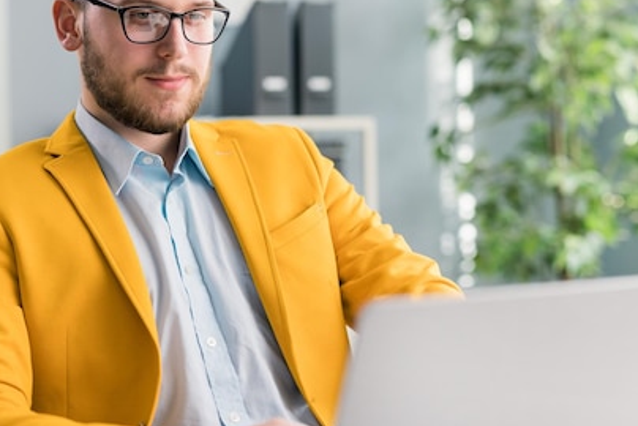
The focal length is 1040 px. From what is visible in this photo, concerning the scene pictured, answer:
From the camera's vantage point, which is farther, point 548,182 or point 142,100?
point 548,182

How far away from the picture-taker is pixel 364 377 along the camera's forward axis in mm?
638

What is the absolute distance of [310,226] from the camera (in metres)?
1.40

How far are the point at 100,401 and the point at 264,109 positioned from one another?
64.6 inches

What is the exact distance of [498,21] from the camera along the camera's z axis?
10.0ft

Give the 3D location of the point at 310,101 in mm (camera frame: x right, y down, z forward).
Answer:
(-24, -305, 2832)

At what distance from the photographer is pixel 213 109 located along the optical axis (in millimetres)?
3133

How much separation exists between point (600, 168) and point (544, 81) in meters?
0.82

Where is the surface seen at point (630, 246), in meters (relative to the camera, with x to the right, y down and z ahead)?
(1.07, 0.12, 3.61)

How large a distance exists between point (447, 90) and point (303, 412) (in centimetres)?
229

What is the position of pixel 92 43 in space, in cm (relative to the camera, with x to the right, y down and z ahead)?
(-30, -22, 133)

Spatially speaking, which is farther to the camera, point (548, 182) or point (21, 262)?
point (548, 182)

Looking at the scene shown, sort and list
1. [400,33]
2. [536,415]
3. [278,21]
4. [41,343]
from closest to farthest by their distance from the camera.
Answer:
[536,415], [41,343], [278,21], [400,33]

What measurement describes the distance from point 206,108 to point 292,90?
419 millimetres

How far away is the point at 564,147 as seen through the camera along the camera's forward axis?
3155 millimetres

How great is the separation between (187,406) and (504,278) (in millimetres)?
2264

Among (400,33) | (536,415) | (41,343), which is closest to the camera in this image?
(536,415)

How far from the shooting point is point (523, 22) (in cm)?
332

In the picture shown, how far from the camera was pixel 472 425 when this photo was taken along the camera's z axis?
700 millimetres

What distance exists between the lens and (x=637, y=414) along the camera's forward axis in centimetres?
76

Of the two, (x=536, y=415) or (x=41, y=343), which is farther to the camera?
(x=41, y=343)

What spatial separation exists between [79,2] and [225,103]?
1.70 meters

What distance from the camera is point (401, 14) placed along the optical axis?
3386 mm
